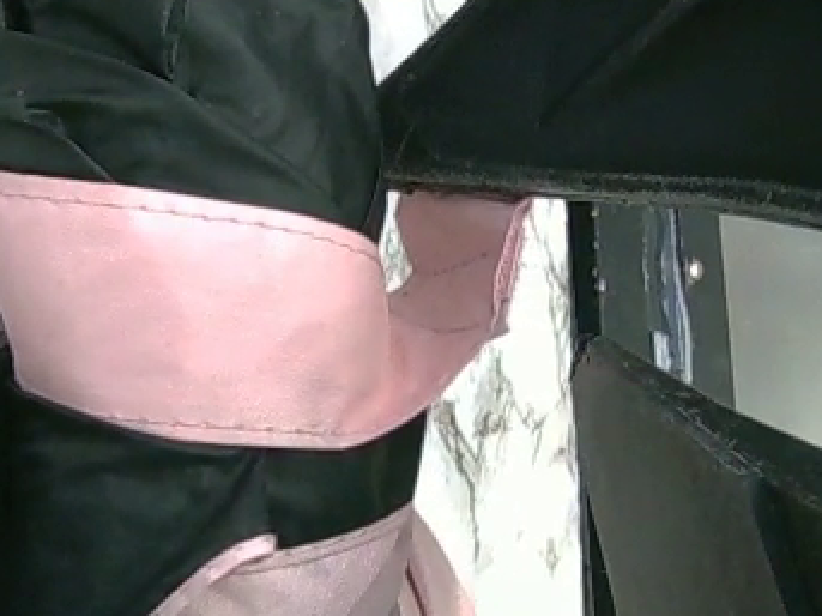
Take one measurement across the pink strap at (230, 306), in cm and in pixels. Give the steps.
Actual size ≈ 2.9 cm
Endpoints: (220, 441), (238, 204)
Apparent size = sqrt((238 - 220)^2 + (441 - 204)^2) = 238 px
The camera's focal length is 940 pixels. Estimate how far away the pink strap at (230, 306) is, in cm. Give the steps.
Depth = focal length * actual size / apparent size = 940 * 2.9 / 238 = 11.5 cm
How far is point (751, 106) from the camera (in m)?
0.133
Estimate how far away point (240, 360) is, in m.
0.118
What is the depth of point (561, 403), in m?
0.295
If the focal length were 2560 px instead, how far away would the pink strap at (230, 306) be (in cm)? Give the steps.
Depth = focal length * actual size / apparent size = 2560 * 2.9 / 238 = 31.2 cm
